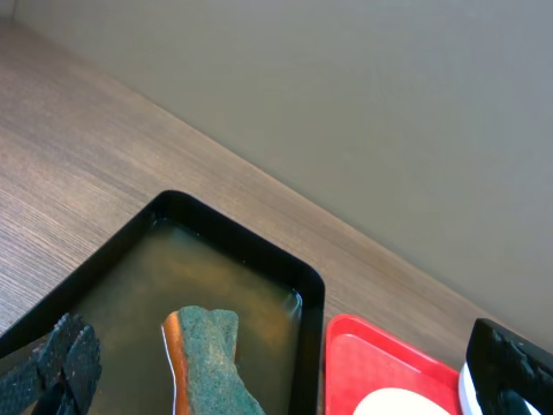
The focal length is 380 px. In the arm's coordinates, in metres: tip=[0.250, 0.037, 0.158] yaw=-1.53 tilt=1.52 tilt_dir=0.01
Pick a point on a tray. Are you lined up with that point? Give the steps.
Tray: pixel (183, 258)
Going straight down, the gripper lands: below the image
Gap right in the image ~ -0.010 m
Gap up in the image ~ 0.224 m
Image right, in the arm's axes = (cos(yaw), sin(yaw)) = (cos(-1.53), sin(-1.53)) = (0.041, -0.999)
Image up, in the arm's axes = (-sin(yaw), cos(yaw)) = (0.999, 0.041)
Move = gap right * image right + gap up * image up = -0.010 * (0.041, -0.999) + 0.224 * (0.999, 0.041) = (0.223, 0.019) m
Goal = tip + move = (0.250, 0.037) + (0.223, 0.019) = (0.473, 0.056) m
Length of the move = sqrt(0.223**2 + 0.019**2) = 0.224 m
Lined up (within 0.02 m)? 0.224 >= 0.02, so no
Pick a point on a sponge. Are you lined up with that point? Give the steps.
Sponge: pixel (198, 330)
Going straight down, the gripper lands: below the image
Gap right in the image ~ 0.015 m
Gap up in the image ~ 0.124 m
Image right, in the arm's axes = (cos(yaw), sin(yaw)) = (cos(-1.53), sin(-1.53)) = (0.041, -0.999)
Image up, in the arm's axes = (-sin(yaw), cos(yaw)) = (0.999, 0.041)
Move = gap right * image right + gap up * image up = 0.015 * (0.041, -0.999) + 0.124 * (0.999, 0.041) = (0.124, -0.010) m
Goal = tip + move = (0.250, 0.037) + (0.124, -0.010) = (0.374, 0.027) m
Length of the move = sqrt(0.124**2 + (-0.010)**2) = 0.124 m
Lined up (within 0.02 m)? 0.124 >= 0.02, so no
